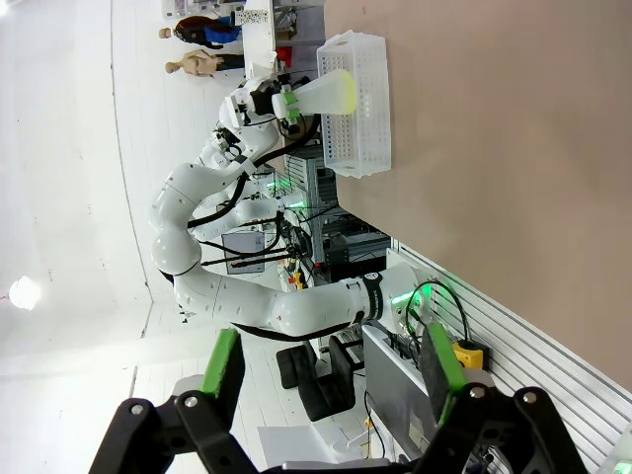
distance camera to point (161, 104):
3.2 metres
camera-nearest of the basket at (365, 98) and point (239, 68):
the basket at (365, 98)
camera depth of the flask at (327, 96):
0.7 metres
point (603, 136) camera depth:
0.3 metres
point (122, 356) depth value:
2.9 metres
estimated depth of point (72, 138):
3.0 metres
